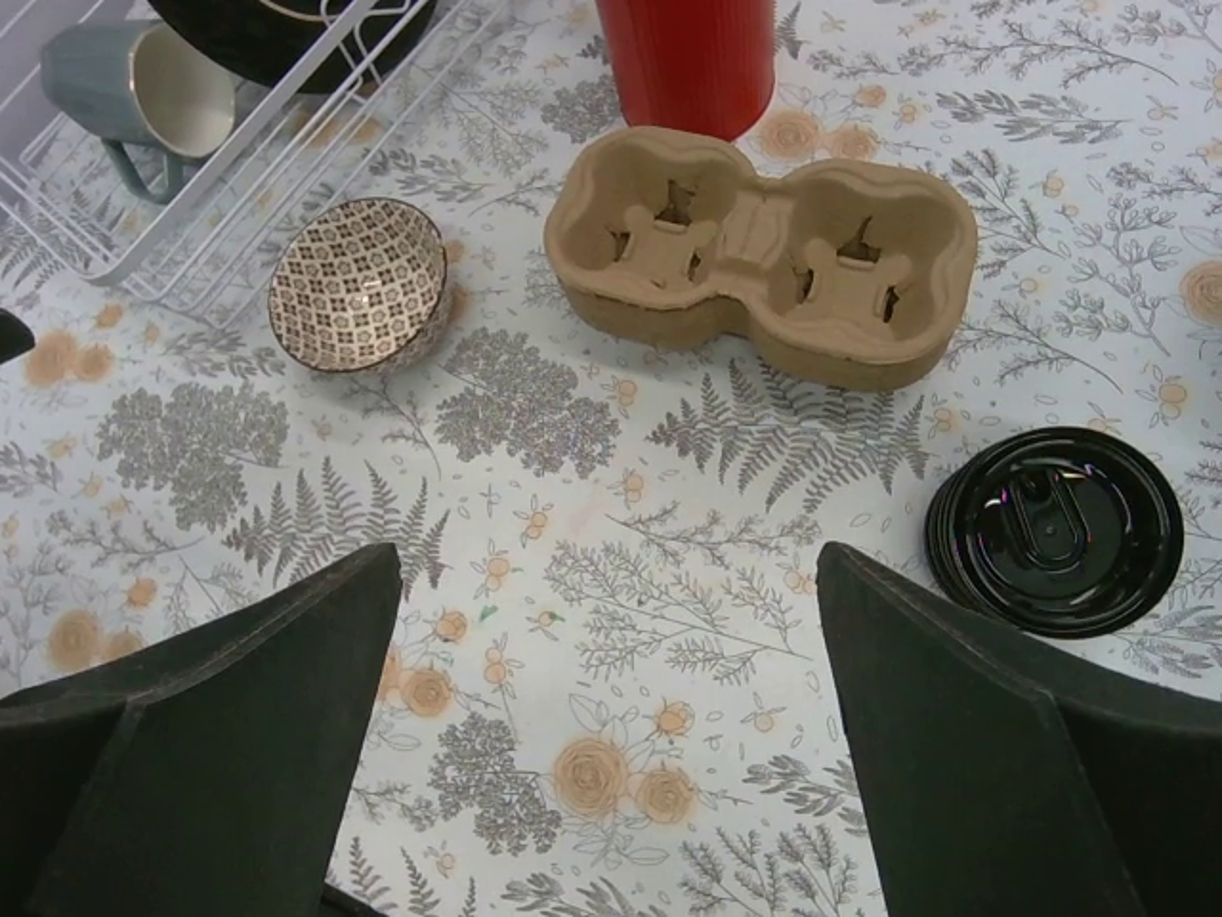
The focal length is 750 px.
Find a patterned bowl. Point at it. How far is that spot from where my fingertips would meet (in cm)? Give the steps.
Where the fingertips would meet: pixel (604, 563), depth ≈ 14.9 cm
Patterned bowl: pixel (358, 300), depth ≈ 50.1 cm
Ahead = object depth - fingertip depth = 50.1 - 14.9 = 35.2 cm
Right of the fingertips ≈ -16.8 cm
Down from the fingertips ≈ -13.0 cm
Straight-line distance = √(ahead² + right² + down²) = √(35.2² + (-16.8)² + (-13.0)²) = 41.1 cm
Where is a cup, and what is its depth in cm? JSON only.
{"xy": [128, 81], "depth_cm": 48.0}
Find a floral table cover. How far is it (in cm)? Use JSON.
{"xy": [604, 734], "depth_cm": 40.7}
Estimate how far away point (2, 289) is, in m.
0.59
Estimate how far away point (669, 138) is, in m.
0.40
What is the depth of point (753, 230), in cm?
37.5
